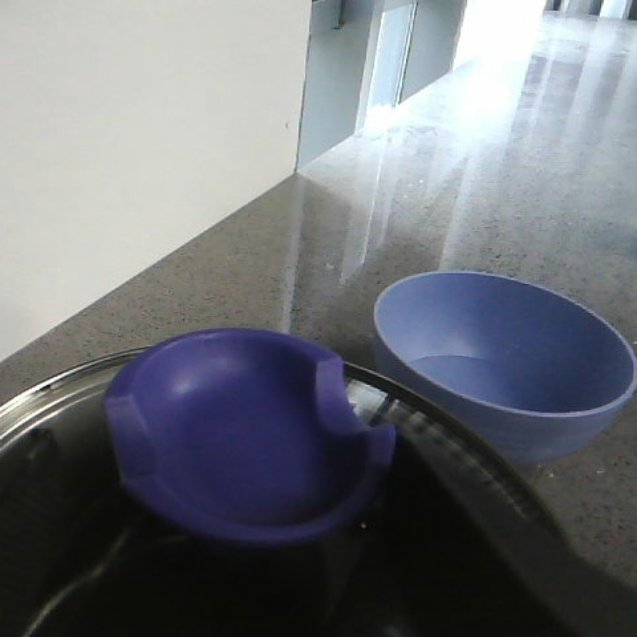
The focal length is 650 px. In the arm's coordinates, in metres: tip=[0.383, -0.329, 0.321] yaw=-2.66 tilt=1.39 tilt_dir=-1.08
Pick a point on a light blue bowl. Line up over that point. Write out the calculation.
Light blue bowl: at (506, 352)
Going straight down, the gripper lands at: (224, 504)
Offset right in the image ≈ 0.195 m
Offset up in the image ≈ 0.283 m
Image right, in the arm's axes = (cos(yaw), sin(yaw)) = (cos(-2.66), sin(-2.66)) = (-0.886, -0.463)
Image up, in the arm's axes = (-sin(yaw), cos(yaw)) = (0.463, -0.886)
Move = offset right × image right + offset up × image up = 0.195 × (-0.886, -0.463) + 0.283 × (0.463, -0.886) = (-0.042, -0.341) m
New position = tip + move = (0.383, -0.329) + (-0.042, -0.341) = (0.341, -0.670) m
Length of the move = √((-0.042)² + (-0.341)²) = 0.344 m
Lined up to begin with (within 0.02 m)? 0.344 ≥ 0.02, so no
